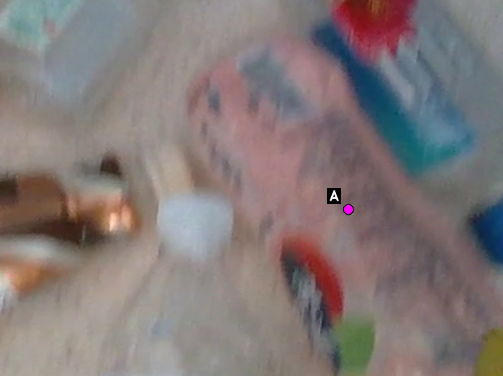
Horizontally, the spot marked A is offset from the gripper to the right.
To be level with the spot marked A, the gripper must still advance 0.114 m.
